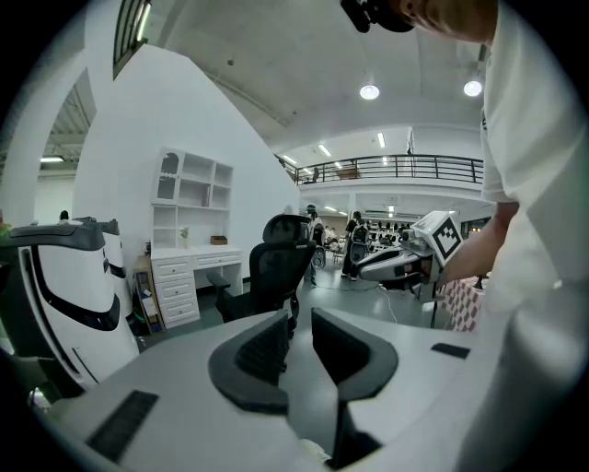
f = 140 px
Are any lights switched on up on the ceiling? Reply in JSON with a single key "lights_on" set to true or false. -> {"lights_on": true}
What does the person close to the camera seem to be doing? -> They seem to be holding or operating a gripper device that has a black-and-white square marker on it.
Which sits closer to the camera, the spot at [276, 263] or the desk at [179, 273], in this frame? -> spot at [276, 263]
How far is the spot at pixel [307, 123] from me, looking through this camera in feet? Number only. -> 16.9
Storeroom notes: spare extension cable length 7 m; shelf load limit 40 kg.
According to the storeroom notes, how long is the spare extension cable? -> The spare extension cable is 7 m long.
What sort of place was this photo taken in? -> A large indoor workspace
